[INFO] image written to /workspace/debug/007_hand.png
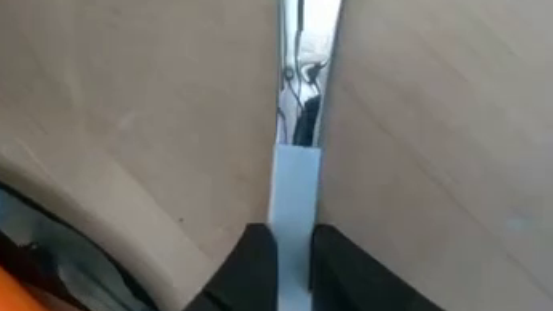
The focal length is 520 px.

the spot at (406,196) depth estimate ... 3.3 inches
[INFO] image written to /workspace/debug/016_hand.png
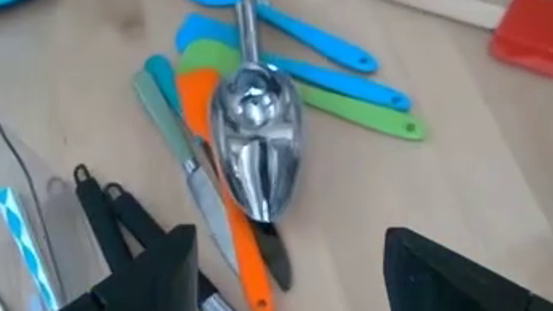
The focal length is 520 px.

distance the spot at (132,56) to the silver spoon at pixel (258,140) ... 6.6 inches
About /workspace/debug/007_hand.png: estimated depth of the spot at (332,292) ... 3.3 inches
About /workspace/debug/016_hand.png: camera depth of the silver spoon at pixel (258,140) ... 14.4 inches
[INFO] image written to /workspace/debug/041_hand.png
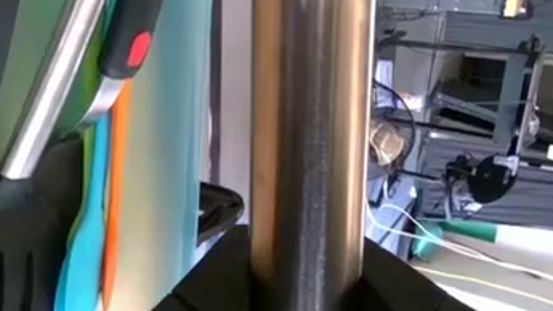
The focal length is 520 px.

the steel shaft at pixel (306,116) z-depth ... 3.0 inches
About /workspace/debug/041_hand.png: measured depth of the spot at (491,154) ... 120.9 inches
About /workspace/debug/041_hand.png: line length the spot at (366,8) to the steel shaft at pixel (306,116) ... 0.7 inches
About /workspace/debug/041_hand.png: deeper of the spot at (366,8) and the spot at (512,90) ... The spot at (512,90)
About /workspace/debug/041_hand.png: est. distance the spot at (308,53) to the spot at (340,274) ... 1.3 inches
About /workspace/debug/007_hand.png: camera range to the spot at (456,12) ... 3.2 inches
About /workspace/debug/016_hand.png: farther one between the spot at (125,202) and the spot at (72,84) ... The spot at (72,84)
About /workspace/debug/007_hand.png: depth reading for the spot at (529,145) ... 3.2 inches
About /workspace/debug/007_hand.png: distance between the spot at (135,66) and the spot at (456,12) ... 2.0 inches
